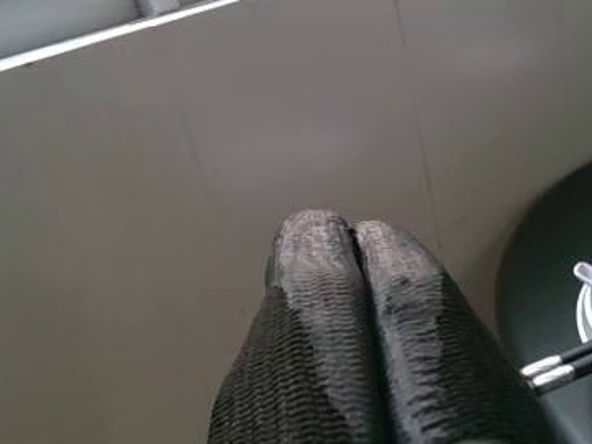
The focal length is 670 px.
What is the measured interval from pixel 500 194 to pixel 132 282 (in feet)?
1.12

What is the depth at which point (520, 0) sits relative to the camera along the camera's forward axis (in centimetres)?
56.0

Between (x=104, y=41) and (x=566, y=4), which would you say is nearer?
(x=104, y=41)

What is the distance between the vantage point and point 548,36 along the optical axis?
1.935ft

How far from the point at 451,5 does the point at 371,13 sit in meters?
0.08

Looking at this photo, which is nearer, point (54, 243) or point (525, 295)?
point (54, 243)

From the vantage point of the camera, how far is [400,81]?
503mm

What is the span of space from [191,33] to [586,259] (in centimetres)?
32.8

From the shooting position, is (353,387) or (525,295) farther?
(525,295)

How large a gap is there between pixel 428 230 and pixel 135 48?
286 millimetres

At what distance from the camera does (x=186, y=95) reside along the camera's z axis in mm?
408

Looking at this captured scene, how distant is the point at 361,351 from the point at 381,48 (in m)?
0.45

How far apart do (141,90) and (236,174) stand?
85mm

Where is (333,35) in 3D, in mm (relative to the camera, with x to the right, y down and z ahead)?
(26, -130, 459)

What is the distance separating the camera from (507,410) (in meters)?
0.06

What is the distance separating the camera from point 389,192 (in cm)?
52.3

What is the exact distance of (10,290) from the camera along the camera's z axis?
37.9 cm

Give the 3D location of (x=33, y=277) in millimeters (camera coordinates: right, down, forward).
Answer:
(-148, 31, 384)

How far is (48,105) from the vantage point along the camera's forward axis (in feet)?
1.20

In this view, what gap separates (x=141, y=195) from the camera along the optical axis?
408mm

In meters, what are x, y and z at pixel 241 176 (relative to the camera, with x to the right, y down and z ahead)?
(-0.036, -0.031, 0.444)

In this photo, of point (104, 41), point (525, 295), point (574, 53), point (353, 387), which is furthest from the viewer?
point (574, 53)

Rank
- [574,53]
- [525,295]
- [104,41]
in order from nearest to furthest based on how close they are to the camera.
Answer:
[104,41]
[525,295]
[574,53]
